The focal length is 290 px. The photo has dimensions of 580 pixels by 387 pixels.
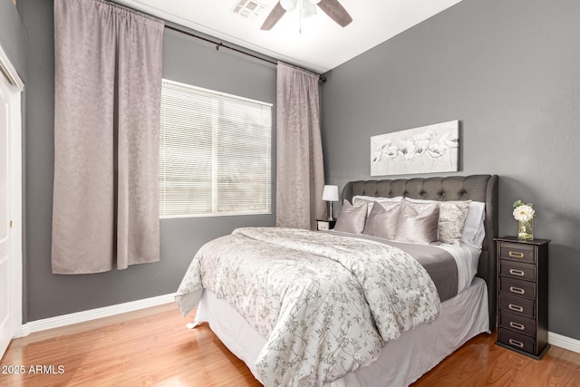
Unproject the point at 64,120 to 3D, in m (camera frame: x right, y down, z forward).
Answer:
(-1.98, -0.65, 2.55)

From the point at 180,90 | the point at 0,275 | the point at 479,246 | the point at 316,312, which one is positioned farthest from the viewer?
the point at 180,90

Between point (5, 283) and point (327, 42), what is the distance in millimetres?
3940

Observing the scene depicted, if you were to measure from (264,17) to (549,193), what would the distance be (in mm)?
3138

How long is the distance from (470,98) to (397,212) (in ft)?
4.43

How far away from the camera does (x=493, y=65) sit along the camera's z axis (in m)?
2.67

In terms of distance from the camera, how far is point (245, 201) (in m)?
3.82

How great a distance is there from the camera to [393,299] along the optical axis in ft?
5.32

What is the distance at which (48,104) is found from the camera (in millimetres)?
2609

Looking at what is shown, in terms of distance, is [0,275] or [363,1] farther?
[363,1]

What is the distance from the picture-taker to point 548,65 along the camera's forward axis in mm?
2348

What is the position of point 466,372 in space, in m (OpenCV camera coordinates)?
(1.17, 1.19, 1.92)

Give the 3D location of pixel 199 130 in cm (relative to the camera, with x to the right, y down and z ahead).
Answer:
(-108, -76, 346)

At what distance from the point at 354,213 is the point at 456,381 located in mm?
1647

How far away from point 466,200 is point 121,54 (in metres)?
3.57

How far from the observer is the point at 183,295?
241cm

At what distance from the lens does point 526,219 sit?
2.21 meters

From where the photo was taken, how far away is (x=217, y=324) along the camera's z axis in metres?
2.25

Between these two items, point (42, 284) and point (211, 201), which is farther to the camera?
point (211, 201)

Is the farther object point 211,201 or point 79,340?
point 211,201

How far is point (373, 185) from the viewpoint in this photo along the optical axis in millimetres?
3613

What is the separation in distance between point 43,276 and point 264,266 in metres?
2.25

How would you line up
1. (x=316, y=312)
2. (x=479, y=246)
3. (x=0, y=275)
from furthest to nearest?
1. (x=479, y=246)
2. (x=0, y=275)
3. (x=316, y=312)
